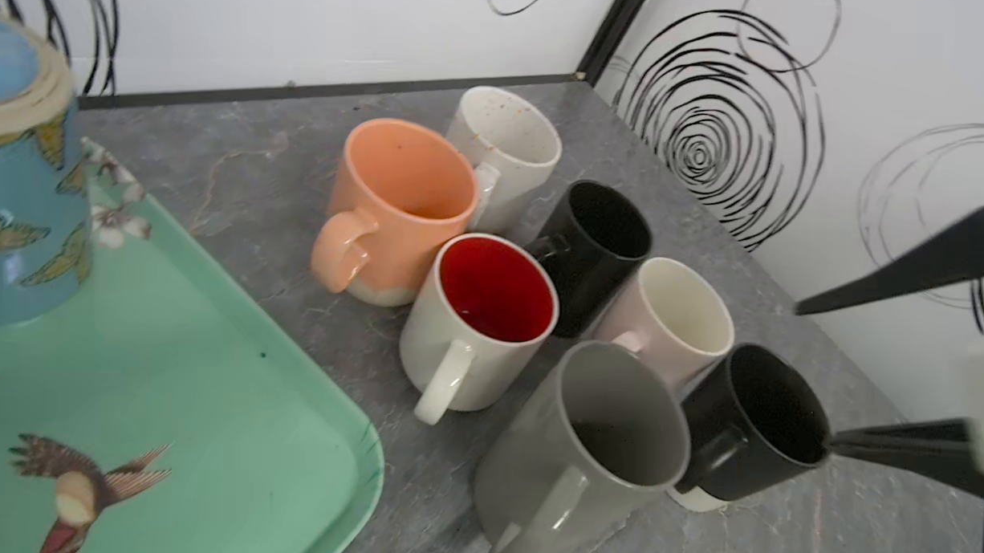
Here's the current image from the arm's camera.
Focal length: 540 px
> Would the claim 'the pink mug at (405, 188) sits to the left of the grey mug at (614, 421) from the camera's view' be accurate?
Yes
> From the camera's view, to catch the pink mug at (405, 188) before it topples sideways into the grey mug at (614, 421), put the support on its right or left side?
Right
